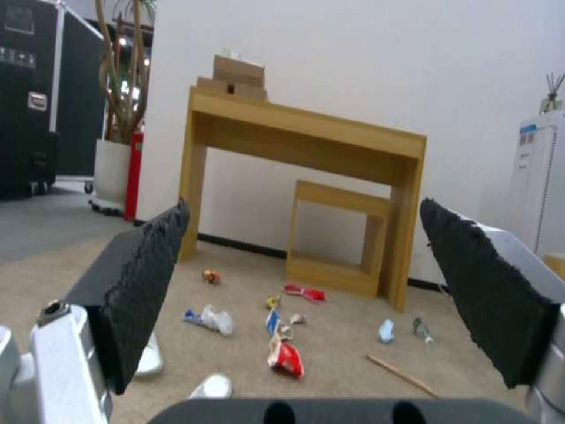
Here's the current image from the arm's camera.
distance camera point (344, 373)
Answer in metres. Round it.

0.95 m

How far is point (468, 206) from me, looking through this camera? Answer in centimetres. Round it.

220 cm

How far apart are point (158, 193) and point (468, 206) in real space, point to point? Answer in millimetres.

2410 mm

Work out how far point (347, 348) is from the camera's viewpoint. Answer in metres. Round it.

1.10 m

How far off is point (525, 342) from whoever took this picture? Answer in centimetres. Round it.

8 cm

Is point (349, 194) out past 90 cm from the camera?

Yep

